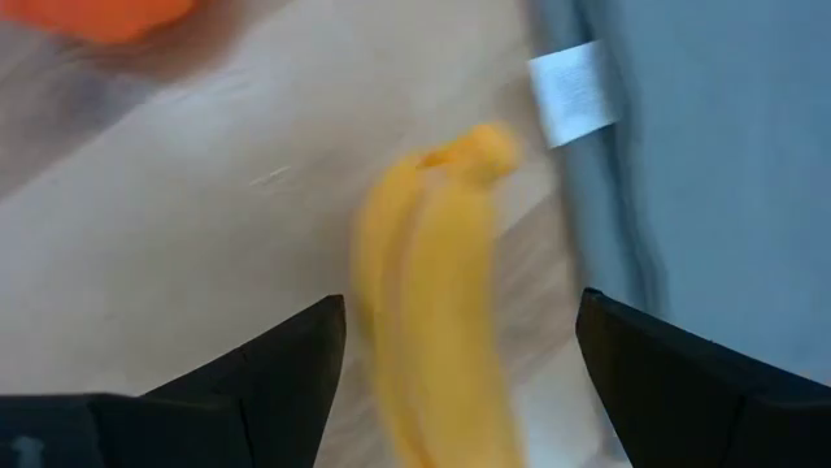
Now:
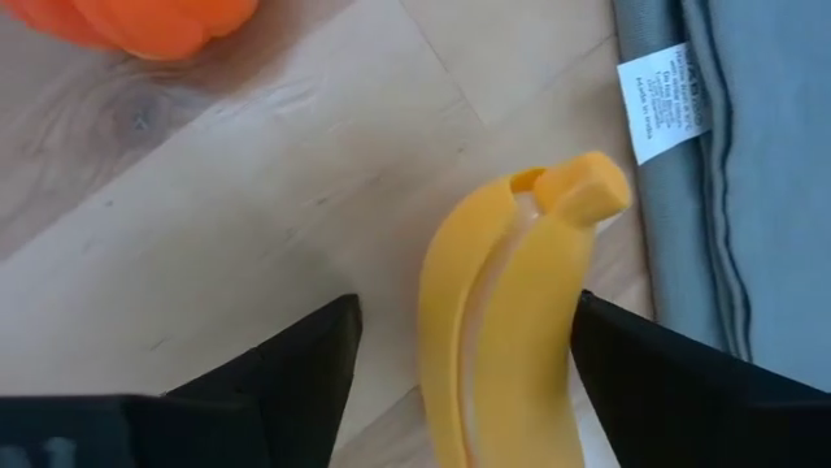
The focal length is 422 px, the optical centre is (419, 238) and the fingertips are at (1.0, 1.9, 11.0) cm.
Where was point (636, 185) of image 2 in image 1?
[559, 169]
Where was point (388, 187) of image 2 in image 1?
[332, 167]
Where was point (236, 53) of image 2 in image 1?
[180, 45]
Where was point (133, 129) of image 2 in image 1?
[81, 111]
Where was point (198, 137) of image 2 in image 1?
[146, 120]
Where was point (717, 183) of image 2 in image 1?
[627, 167]
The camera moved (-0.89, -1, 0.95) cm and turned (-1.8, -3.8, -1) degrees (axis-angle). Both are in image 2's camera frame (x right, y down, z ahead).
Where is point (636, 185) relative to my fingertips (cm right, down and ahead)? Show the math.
Match in image 1: (559, 169)
Lens distortion: small
Without the rotation = (559, 169) rotated by (1.8, 3.8, 1) degrees = (593, 156)
Parallax in x = 593 - 636 = -43 px
Pixels from centre = 593 - 419 = 174 px
Depth = (focal length * move right - pixels from centre * move ahead) / parallax = (422 * (-0.89) - 174 * 0.95) / (-43) = (-375.58 - 165.3) / (-43) = -540.88 / (-43) = 12.6 cm
Right of the camera = (x - centre x) * depth / focal length = (636 - 419) * 12.6 / 422 = 6.5 cm
Down from the camera = (y - centre y) * depth / focal length = (185 - 238) * 12.6 / 422 = -1.6 cm
Offset = (right, down, depth) - fingertips = (6.5, -1.6, 12.6) - (1.0, 1.9, 11.0) = (5.5, -3.5, 1.6) cm
Would closing now pinch that exact spot? no
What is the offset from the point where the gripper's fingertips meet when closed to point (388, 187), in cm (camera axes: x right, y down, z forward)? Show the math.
Match in image 1: (332, 167)
Lens distortion: small
Without the rotation = (332, 167) rotated by (1.8, 3.8, 1) degrees = (362, 153)
Parallax in y = 153 - 187 = -34 px
Pixels from centre = 153 - 238 = -85 px
Depth = (focal length * move down - pixels from centre * move ahead) / parallax = (422 * (-1) - (-85) * 0.95) / (-34) = (-422 - (-80.75)) / (-34) = -341.25 / (-34) = 10.0 cm
Right of the camera = (x - centre x) * depth / focal length = (388 - 419) * 10.0 / 422 = -0.7 cm
Down from the camera = (y - centre y) * depth / focal length = (187 - 238) * 10.0 / 422 = -1.2 cm
Offset = (right, down, depth) - fingertips = (-0.7, -1.2, 10.0) - (1.0, 1.9, 11.0) = (-1.7, -3.1, -1.0) cm
Would closing now pinch that exact spot? no
